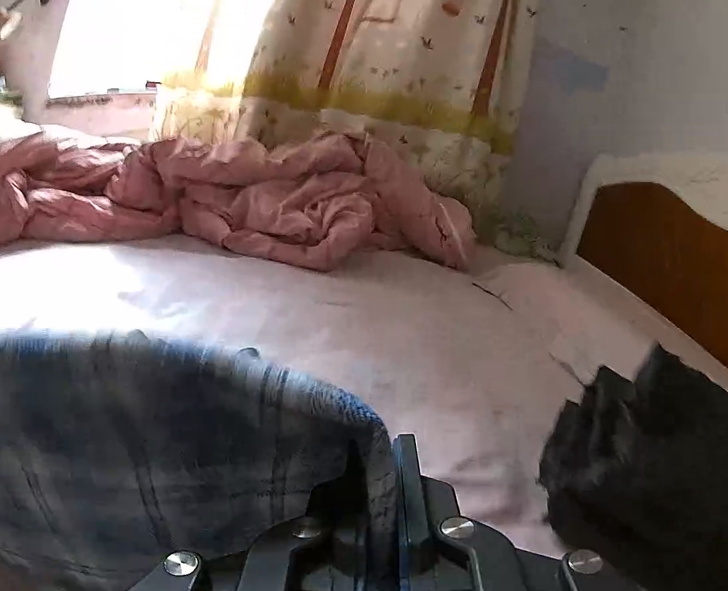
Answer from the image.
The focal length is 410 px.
point [125, 242] range from camera - 75.6 cm
the pink quilt located at [185, 204] range from camera - 86.0 cm
the black garment located at [674, 492] range from camera - 22.2 cm
point [623, 92] range from camera - 120.2 cm
